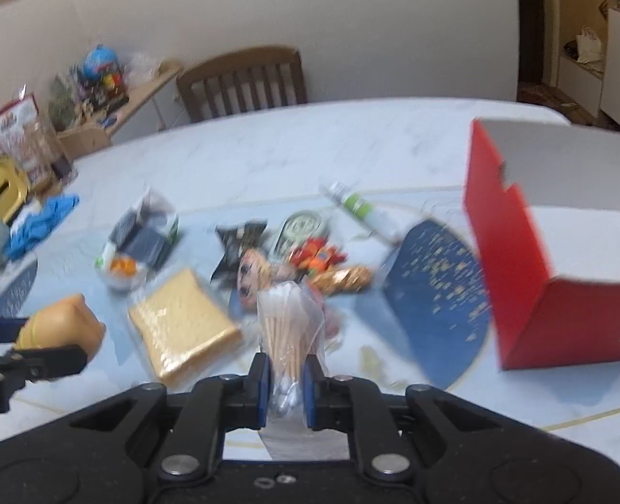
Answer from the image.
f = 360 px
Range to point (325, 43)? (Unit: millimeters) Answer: I'd say 1106 millimeters.
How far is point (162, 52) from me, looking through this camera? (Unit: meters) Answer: About 1.107 meters from the camera.
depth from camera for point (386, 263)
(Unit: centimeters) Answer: I'd say 33.5 centimeters.
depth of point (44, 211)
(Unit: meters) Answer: Close to 0.545 meters.
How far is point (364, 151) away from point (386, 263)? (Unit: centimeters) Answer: Looks like 21.8 centimeters.
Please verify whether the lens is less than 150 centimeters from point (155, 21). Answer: yes
